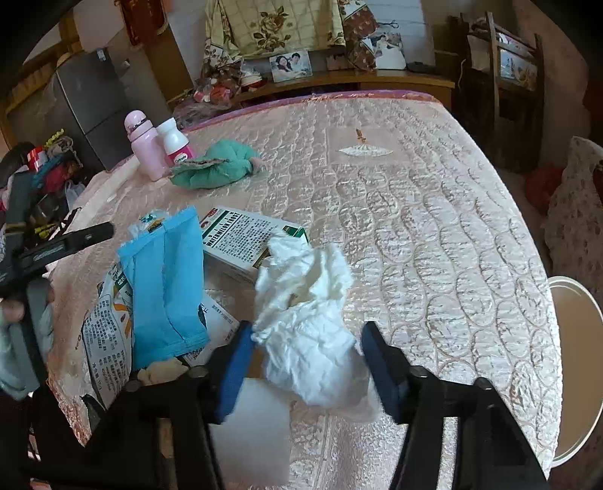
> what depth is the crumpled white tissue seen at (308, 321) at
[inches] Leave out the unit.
4.1
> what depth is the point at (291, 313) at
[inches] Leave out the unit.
4.3
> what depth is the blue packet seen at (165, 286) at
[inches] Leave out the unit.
5.4
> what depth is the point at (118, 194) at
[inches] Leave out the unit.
17.8
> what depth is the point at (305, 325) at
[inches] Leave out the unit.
4.1
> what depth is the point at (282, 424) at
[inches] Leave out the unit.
4.5
